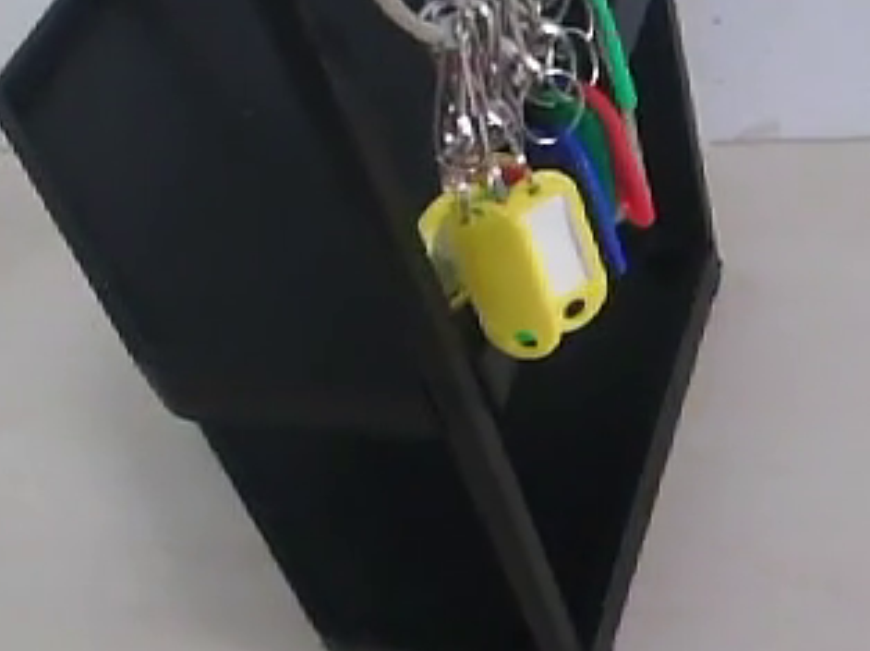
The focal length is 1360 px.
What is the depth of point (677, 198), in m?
0.57
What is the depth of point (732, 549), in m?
0.52
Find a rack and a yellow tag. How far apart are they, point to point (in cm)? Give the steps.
Rack: at (214, 114), depth ≈ 47.6 cm
Yellow tag: at (527, 256), depth ≈ 34.3 cm
Difference across the image ≈ 12.5 cm
Depth difference = 47.6 - 34.3 = 13.3 cm
Distance = sqrt(difference across the image^2 + depth difference^2) = sqrt(12.5^2 + 13.3^2) = 18.3 cm
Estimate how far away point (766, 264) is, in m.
0.61
